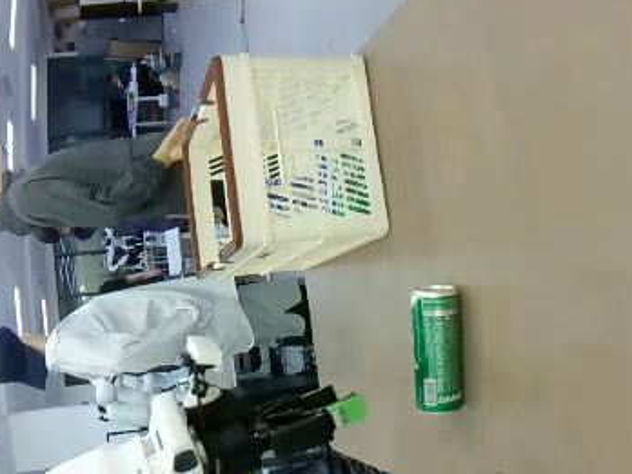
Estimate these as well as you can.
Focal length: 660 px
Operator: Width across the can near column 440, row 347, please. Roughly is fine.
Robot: 5 centimetres
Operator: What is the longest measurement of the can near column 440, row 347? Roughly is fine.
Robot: 13 centimetres
